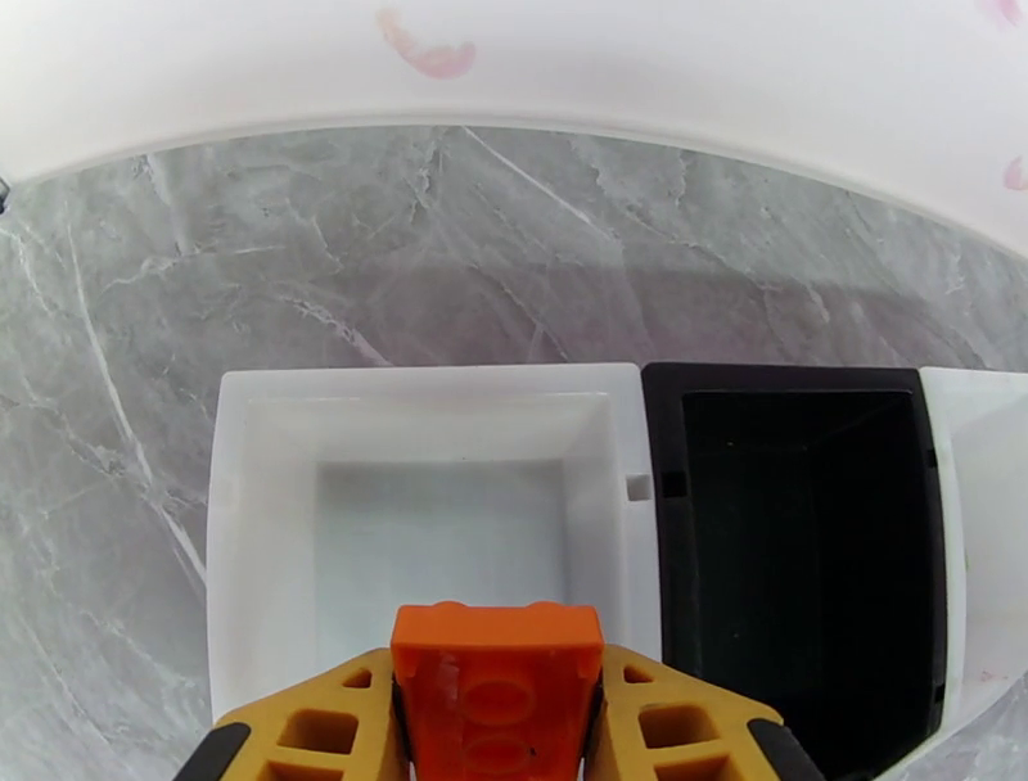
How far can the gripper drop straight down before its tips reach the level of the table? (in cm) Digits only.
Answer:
11.2
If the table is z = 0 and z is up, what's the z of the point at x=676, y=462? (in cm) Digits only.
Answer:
8.0
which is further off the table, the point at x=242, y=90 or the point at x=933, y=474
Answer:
point at x=933, y=474
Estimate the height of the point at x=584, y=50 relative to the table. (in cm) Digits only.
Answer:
4.1
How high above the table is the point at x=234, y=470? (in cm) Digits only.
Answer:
7.8
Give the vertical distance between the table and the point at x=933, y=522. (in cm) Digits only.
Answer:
7.8
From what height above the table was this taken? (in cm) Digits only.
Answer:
21.2
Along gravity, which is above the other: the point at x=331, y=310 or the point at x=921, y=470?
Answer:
point at x=921, y=470
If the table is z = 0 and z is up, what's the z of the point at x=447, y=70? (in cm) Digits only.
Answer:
2.0
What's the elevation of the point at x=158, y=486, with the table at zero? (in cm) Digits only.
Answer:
0.0
